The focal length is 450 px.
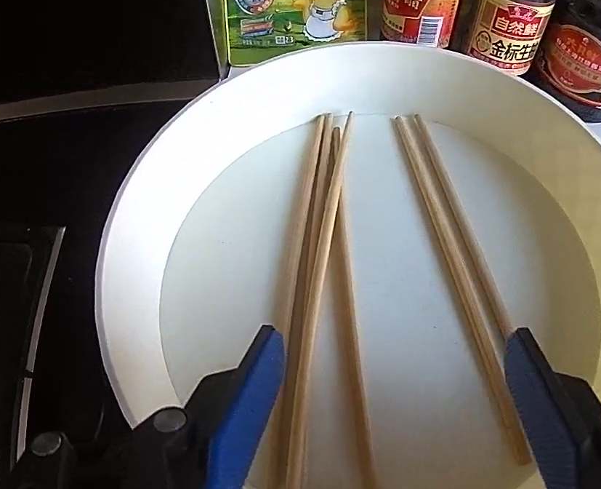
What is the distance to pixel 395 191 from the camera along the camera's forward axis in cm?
27.0

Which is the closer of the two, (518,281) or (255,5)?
(518,281)

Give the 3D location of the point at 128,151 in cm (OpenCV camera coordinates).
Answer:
(-14.2, -7.1, 33.7)

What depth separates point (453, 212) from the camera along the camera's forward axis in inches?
10.19

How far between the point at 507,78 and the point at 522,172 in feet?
0.22

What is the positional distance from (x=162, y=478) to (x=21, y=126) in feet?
1.39

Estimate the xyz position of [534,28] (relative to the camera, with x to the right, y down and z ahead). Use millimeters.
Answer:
(173, -167, 277)

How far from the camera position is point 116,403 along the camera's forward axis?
0.796 ft

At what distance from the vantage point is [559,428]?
6.8cm

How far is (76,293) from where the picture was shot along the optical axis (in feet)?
0.92

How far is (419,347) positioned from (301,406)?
69mm

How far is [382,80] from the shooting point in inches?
10.99

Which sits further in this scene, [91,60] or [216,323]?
[91,60]

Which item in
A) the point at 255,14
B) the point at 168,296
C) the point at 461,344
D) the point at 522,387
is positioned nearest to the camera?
the point at 522,387

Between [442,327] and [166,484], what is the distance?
190 mm

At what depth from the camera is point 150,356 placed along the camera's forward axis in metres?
0.22

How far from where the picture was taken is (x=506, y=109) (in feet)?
0.84

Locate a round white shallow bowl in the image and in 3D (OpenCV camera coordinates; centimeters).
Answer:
[134, 201], at (-8.8, -2.1, 22.2)
